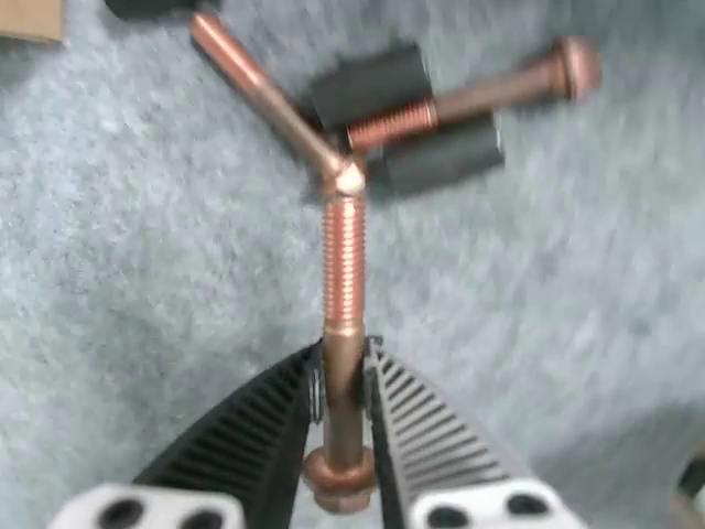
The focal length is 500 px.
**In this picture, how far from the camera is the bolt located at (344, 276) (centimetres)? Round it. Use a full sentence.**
Along the camera's viewing axis, the bolt located at (344, 276) is 12 centimeters out.

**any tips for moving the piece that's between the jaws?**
Keep a firm grip on its smooth shank and lift it straight up so the threaded end doesn't knock the other parts.

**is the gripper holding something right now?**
Yes, it is.

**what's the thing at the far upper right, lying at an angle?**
It's a copper-coloured bolt with a rounded head and a partly threaded shaft.

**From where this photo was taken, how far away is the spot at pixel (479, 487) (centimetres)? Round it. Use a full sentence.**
The distance from the camera to the spot at pixel (479, 487) comes out to 7 centimeters.

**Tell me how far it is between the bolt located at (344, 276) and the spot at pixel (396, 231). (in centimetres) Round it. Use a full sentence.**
Between the bolt located at (344, 276) and the spot at pixel (396, 231), the distance is 5 centimeters.

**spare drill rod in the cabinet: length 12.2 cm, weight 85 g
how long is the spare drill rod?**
The spare drill rod is 12.2 cm long.

